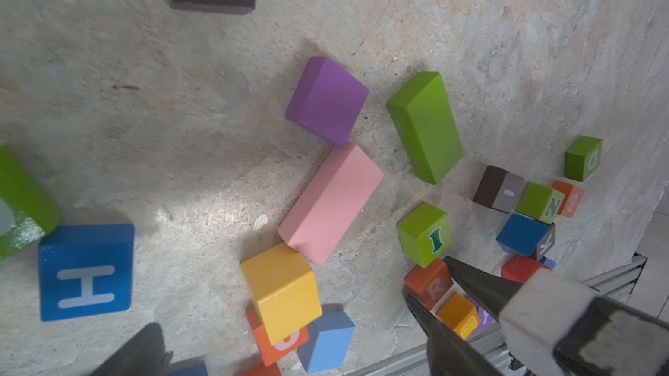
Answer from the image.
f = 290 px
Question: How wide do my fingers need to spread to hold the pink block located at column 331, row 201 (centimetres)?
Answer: 3.1 cm

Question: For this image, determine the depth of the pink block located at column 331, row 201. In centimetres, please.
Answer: 14.8 cm

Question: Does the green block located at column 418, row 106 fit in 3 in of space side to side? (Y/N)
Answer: Y

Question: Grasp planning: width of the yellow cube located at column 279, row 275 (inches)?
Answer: 1.2 in

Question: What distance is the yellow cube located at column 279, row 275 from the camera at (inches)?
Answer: 5.4 in

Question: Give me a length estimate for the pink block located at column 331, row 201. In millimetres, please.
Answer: 57 mm

